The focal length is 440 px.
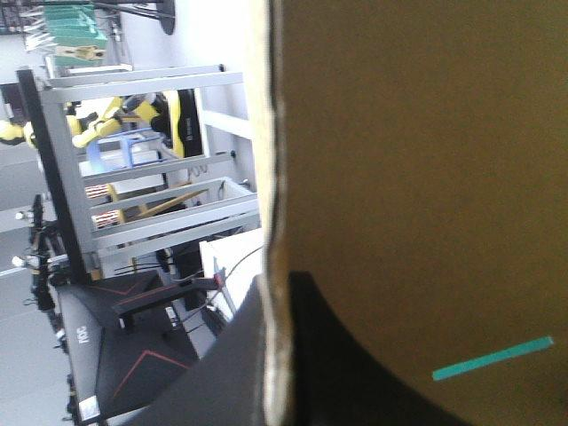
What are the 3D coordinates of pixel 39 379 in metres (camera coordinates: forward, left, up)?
(3.122, 1.698, -1.326)

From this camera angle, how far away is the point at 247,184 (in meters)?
2.779

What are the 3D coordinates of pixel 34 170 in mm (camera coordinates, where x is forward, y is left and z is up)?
(4670, 2597, 216)

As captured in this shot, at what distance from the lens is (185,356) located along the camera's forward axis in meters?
1.391

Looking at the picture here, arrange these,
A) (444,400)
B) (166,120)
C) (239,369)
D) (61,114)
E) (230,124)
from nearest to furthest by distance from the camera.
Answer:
(239,369) < (444,400) < (61,114) < (230,124) < (166,120)

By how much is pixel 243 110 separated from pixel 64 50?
1589 millimetres

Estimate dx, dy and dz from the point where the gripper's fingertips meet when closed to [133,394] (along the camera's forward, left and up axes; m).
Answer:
(1.140, 0.420, -0.547)

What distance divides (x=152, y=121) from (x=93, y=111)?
46.6 centimetres

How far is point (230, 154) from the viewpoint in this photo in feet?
9.646

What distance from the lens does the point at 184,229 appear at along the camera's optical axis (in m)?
2.036

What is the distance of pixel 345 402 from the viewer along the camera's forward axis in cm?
6.3

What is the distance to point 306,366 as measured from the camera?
2.94 inches

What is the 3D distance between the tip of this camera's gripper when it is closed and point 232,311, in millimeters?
1467

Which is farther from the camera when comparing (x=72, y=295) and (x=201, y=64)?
(x=201, y=64)

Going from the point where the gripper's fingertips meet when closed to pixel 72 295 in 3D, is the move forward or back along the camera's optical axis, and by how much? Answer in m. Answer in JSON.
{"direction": "forward", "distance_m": 1.488}

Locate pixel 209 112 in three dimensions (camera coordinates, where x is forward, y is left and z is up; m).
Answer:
(2.981, 0.487, 0.538)

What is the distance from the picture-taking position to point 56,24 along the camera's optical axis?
3141 mm

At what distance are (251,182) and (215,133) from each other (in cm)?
64.7

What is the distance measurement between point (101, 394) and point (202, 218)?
2.661 feet

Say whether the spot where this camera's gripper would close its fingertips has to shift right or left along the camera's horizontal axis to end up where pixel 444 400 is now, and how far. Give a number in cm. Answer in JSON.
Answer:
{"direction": "right", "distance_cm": 6.2}

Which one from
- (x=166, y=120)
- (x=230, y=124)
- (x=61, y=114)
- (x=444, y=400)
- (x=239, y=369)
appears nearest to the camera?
(x=239, y=369)

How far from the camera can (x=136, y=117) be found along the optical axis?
3551 millimetres

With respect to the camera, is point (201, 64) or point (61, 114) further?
point (201, 64)

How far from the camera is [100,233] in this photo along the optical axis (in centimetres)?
175.7

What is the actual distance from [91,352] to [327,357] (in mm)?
1504

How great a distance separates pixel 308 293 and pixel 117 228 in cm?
182.2

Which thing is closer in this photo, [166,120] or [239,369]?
[239,369]
